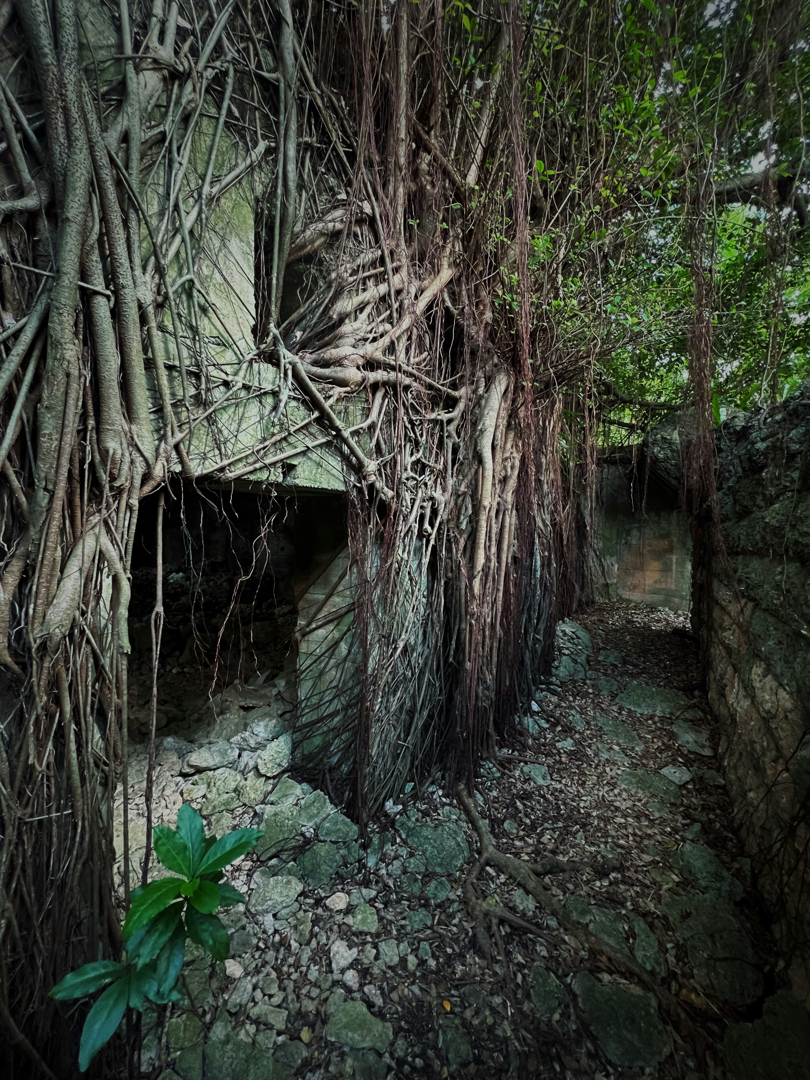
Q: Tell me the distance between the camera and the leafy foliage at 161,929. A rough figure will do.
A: 77 centimetres
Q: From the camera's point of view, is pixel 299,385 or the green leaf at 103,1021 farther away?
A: pixel 299,385
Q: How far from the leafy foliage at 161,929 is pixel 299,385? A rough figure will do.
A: 104 centimetres
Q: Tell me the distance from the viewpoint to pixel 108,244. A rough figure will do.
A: 83 centimetres
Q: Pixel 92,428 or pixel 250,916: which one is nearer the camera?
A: pixel 92,428
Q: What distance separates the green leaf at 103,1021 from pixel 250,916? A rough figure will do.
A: 38 centimetres
